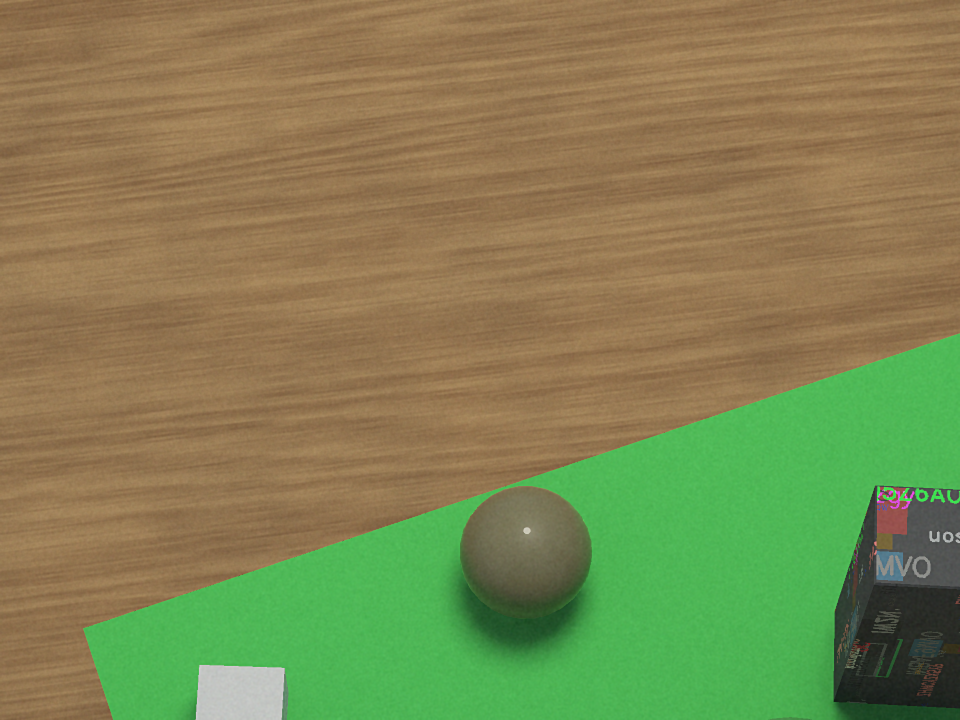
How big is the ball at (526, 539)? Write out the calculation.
Physical span: about 5.6 cm
Edges: (526, 486), (526, 618)
Span in the image = 618 - 486 = 132 px
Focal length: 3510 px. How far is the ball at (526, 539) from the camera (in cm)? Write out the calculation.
Distance = focal length * physical span / span in the image = 3510 * 5.6 / 132 = 148.9 cm
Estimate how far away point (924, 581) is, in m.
1.357
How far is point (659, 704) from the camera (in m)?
1.507
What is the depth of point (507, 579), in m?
1.477
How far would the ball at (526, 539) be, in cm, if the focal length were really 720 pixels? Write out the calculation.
Distance = focal length * physical span / span in the image = 720 * 5.6 / 132 = 30.5 cm
